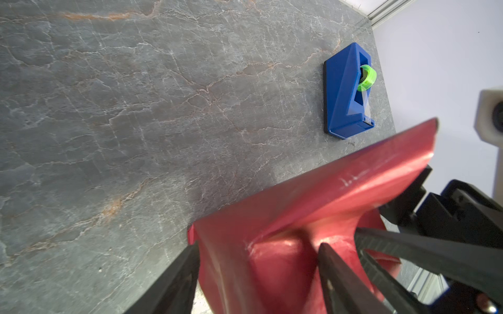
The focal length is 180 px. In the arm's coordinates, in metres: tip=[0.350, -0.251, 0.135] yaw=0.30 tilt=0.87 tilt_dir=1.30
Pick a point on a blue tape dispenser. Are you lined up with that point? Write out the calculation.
Blue tape dispenser: at (348, 92)
Going straight down, the gripper lands at: (195, 229)
Offset right in the picture ~ 0.239 m
Offset up in the picture ~ 0.201 m
Picture right, in the arm's axes = (cos(yaw), sin(yaw)) = (cos(0.30), sin(0.30)) = (0.955, 0.296)
Picture up, in the arm's axes = (-sin(yaw), cos(yaw)) = (-0.296, 0.955)
Move = offset right * picture right + offset up * picture up = 0.239 * (0.955, 0.296) + 0.201 * (-0.296, 0.955) = (0.169, 0.263) m
Target = tip + move = (0.350, -0.251) + (0.169, 0.263) = (0.519, 0.012) m
Length of the move = sqrt(0.169**2 + 0.263**2) = 0.313 m
Lined up (within 0.02 m)? 0.313 >= 0.02, so no
